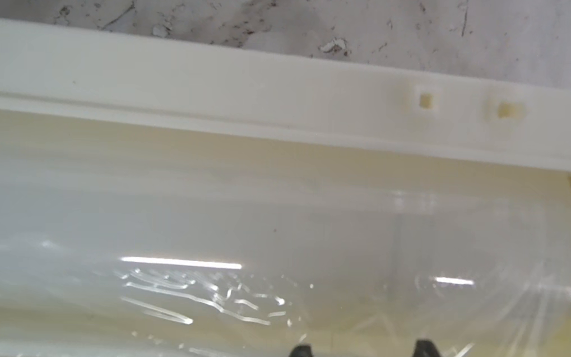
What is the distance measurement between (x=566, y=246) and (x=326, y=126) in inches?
2.80

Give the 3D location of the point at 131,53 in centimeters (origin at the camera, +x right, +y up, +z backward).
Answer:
(-3.6, 2.8, -9.7)

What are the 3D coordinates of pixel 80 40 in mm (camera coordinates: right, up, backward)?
(-47, 31, -97)

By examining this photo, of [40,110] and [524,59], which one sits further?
[524,59]

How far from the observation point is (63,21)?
176 mm

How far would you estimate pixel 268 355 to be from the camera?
109 millimetres

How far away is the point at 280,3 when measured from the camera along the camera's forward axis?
0.164 metres

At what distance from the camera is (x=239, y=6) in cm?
16.6

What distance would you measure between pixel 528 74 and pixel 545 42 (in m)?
0.016

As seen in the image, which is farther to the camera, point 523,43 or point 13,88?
point 523,43

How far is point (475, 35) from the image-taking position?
0.155m

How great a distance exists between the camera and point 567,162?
0.086 meters

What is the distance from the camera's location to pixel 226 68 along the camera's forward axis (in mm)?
95

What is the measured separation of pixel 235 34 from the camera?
0.168m

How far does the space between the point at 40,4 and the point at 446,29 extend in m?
0.175

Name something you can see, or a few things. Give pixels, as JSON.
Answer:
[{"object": "wrap roll", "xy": [220, 255]}]

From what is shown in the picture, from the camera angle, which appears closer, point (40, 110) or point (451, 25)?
point (40, 110)
